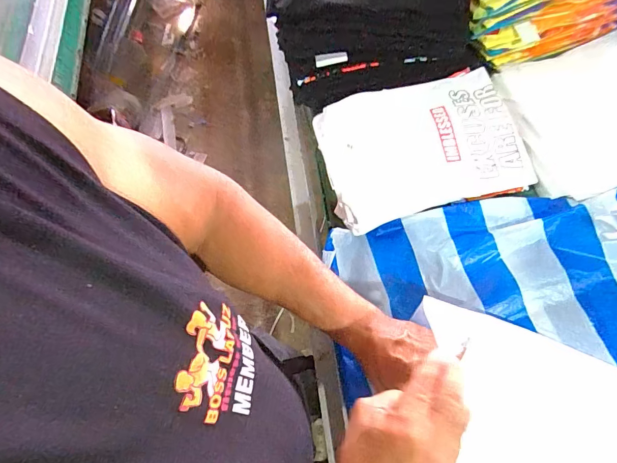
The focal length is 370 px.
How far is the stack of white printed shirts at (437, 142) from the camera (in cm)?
57.3
